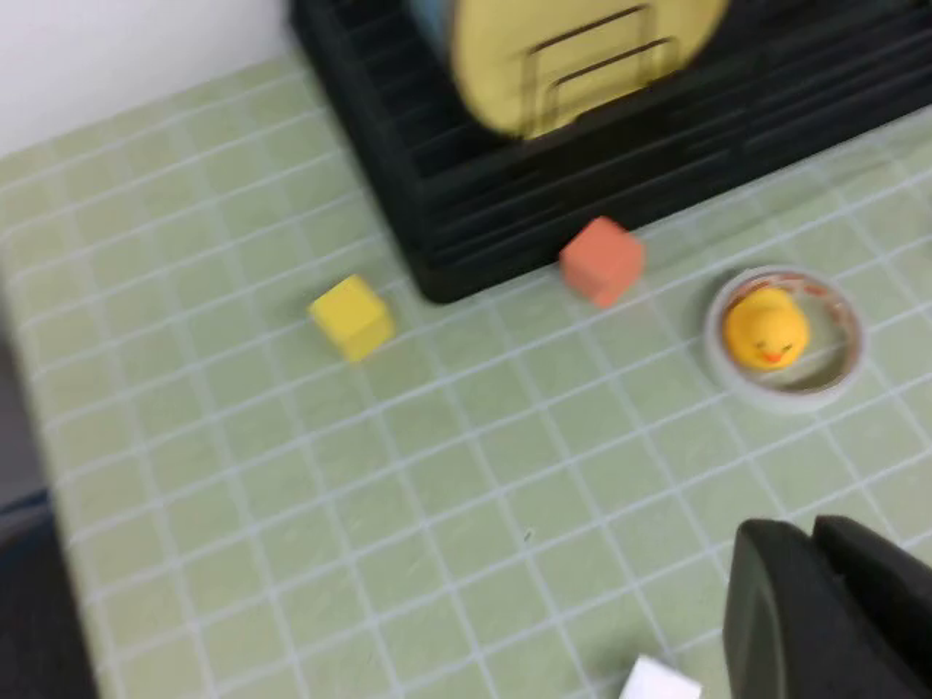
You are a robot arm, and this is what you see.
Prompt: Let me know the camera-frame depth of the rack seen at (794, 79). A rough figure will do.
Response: 61 cm or so.

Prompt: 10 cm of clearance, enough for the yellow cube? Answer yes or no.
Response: Yes.

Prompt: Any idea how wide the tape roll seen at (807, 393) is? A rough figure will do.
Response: 10 cm wide.

